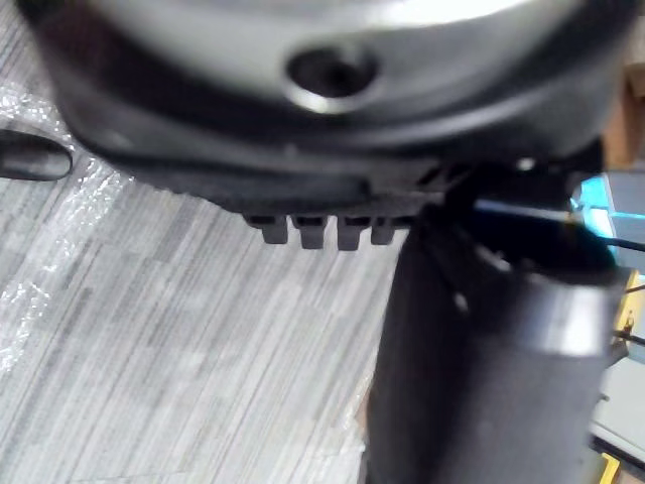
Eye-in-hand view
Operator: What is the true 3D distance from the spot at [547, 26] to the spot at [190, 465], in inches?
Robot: 42.9 in.
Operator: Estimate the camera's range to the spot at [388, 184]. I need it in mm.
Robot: 52 mm.
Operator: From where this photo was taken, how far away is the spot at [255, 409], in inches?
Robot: 36.7 in.
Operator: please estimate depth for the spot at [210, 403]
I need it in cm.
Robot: 82.4 cm.
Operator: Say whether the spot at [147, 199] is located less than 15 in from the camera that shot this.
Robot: No.
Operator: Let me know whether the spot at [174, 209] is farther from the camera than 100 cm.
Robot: No.
